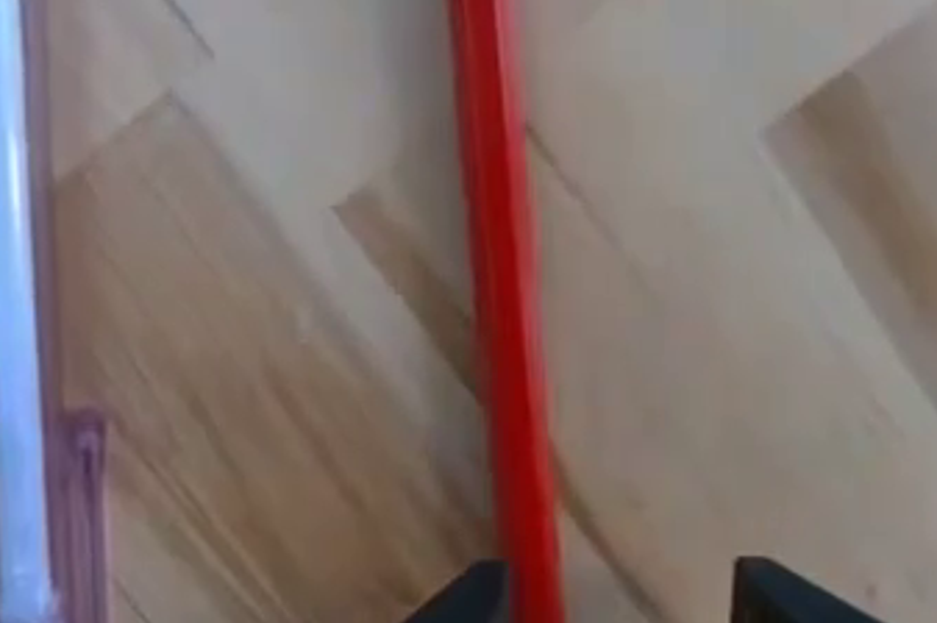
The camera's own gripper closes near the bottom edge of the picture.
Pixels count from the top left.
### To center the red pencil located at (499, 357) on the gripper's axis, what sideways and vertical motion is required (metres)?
Left by 0.016 m, up by 0.027 m

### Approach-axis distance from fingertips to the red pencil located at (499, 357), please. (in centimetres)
0.9 cm

